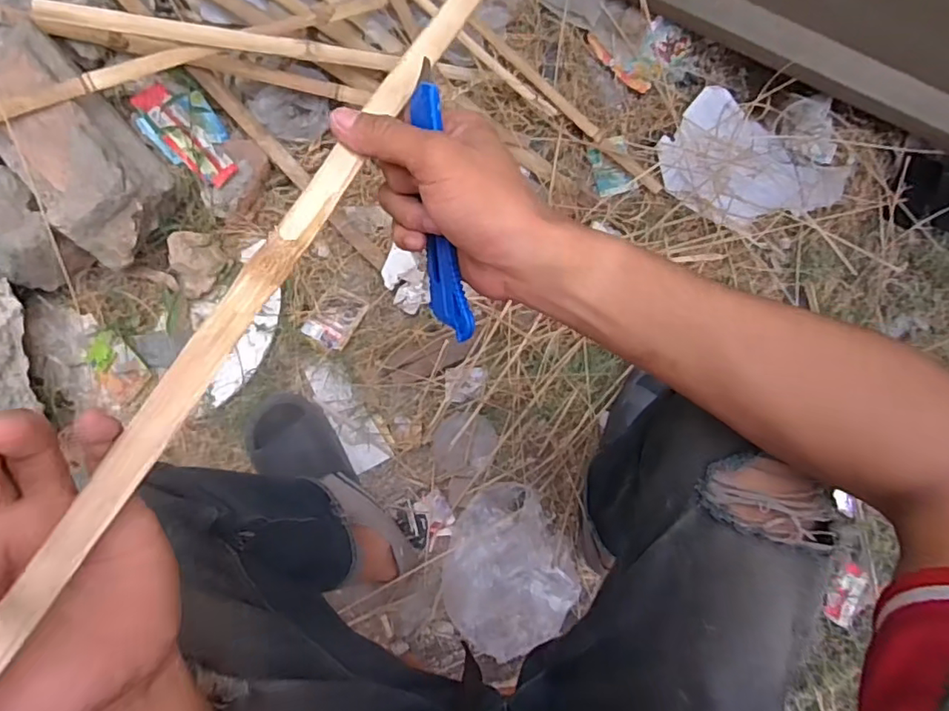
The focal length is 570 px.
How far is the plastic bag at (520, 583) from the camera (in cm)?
80.6
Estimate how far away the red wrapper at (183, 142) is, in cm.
89.5
